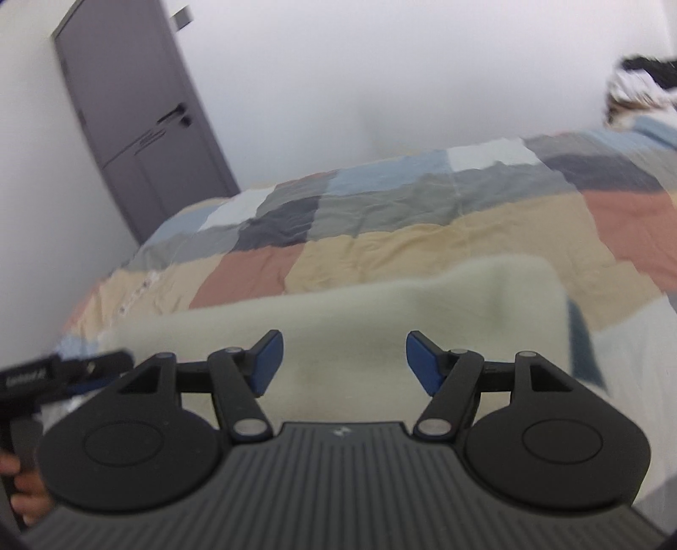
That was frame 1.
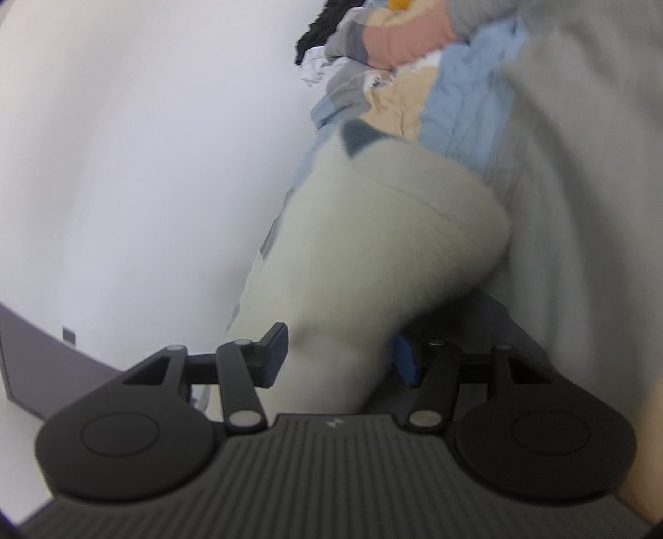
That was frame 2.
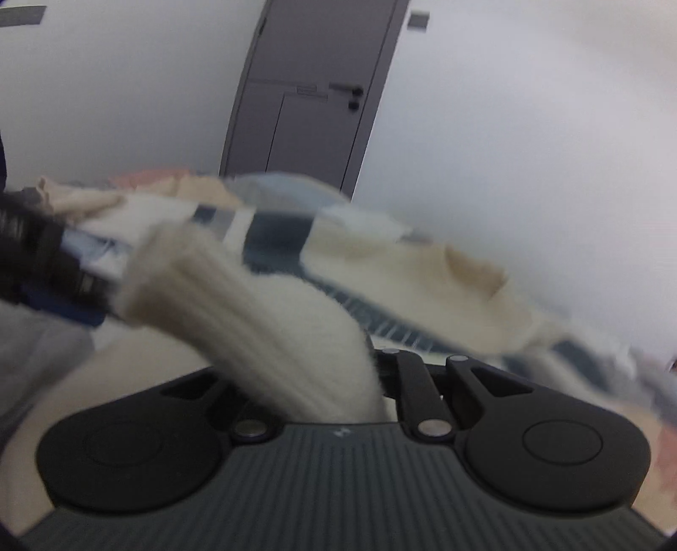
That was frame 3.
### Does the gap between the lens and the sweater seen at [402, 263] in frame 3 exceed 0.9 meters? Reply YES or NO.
NO

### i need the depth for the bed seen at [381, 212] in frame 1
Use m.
about 0.497 meters

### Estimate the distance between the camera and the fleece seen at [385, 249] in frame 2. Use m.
about 0.135 meters

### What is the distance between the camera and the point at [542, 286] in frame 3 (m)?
about 1.040 meters

